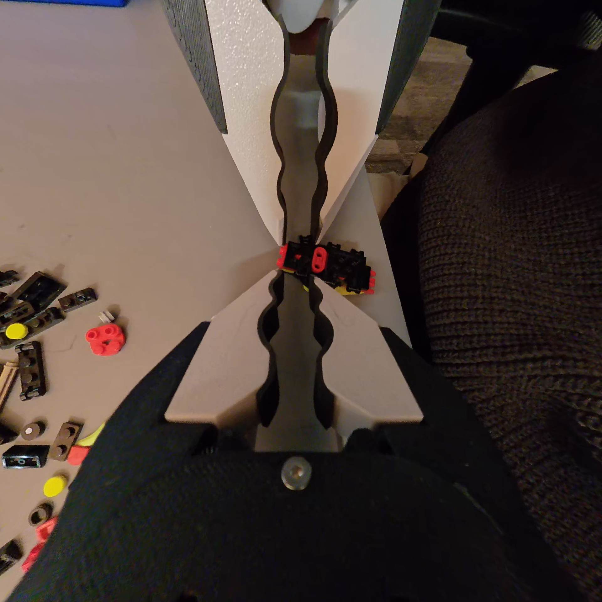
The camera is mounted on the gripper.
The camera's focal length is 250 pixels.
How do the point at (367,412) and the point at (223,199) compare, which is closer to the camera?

point at (367,412)

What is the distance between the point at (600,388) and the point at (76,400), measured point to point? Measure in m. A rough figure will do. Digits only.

0.22

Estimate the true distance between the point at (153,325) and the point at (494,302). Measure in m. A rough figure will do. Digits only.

0.18

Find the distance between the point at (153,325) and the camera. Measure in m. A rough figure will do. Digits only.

0.15

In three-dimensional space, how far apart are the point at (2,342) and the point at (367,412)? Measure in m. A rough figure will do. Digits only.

0.18

